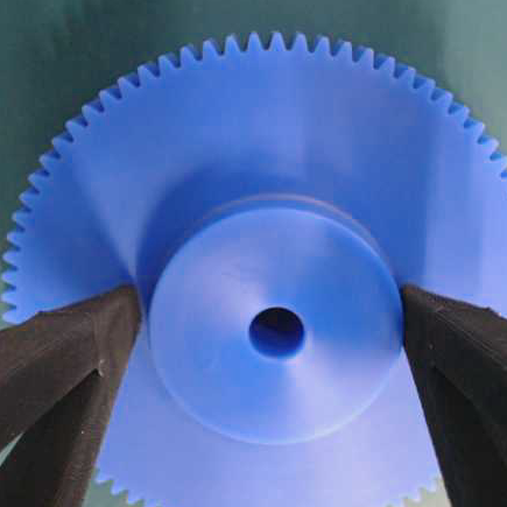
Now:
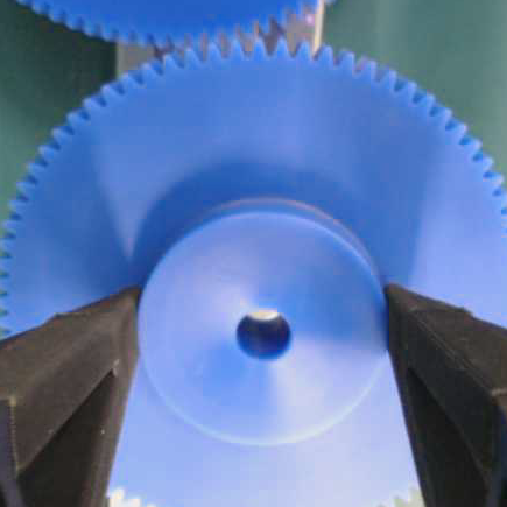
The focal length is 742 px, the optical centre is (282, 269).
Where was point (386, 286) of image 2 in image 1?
moved
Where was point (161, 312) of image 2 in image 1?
moved
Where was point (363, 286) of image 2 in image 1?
moved
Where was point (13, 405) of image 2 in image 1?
on the gripper
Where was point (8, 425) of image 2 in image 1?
on the gripper
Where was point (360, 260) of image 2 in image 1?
moved
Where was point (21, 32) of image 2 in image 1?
out of view
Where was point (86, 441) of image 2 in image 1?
on the gripper
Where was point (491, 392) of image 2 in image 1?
on the gripper
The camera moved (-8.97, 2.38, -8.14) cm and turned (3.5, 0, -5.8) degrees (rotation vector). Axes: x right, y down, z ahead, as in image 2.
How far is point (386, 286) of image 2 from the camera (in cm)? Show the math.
Same point in image 1: it moved, so can't triangulate
Depth ~ 17.0 cm
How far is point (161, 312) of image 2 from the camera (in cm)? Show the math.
Same point in image 1: it moved, so can't triangulate
Depth ~ 15.8 cm
